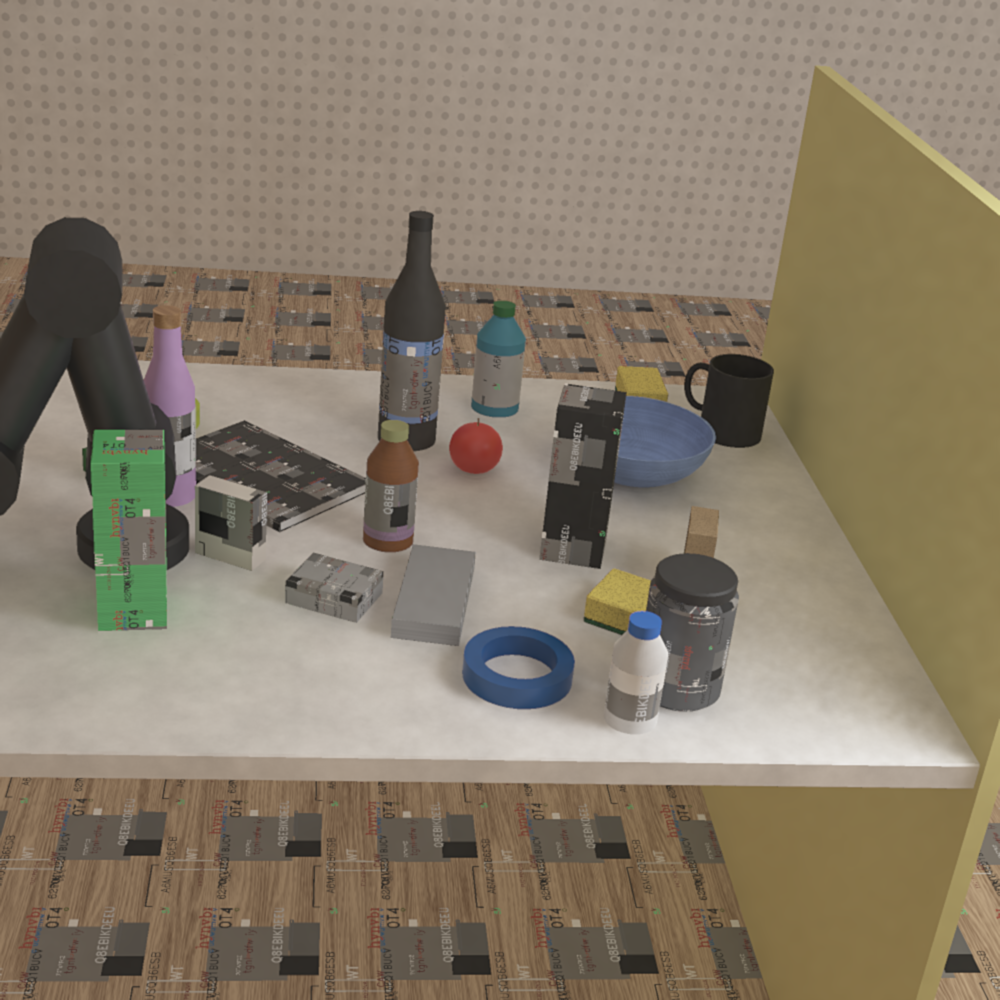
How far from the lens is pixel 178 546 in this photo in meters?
1.63

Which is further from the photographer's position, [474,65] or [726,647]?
[474,65]

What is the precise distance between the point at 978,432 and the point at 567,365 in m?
2.54

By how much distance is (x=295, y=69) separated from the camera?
4.14m

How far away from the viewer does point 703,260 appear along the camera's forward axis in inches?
177.25

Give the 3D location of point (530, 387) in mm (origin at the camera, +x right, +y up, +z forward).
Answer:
(43, 160, 2149)

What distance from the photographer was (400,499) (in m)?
1.68

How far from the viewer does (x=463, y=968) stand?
2.07m

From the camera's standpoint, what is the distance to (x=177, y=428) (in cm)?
170.9

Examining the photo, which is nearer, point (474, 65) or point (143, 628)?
point (143, 628)

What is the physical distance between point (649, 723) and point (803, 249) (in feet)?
2.79

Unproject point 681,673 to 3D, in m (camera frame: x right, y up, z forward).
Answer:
(0.175, -0.167, 1.454)

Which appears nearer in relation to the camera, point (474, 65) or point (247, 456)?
point (247, 456)

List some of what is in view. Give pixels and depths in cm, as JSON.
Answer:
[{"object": "box", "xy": [433, 595], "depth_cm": 158.6}]

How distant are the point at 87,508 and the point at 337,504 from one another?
28.6 cm

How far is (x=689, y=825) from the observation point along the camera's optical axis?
7.795ft

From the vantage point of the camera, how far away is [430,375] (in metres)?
1.90

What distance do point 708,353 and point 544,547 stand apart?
2.54 meters
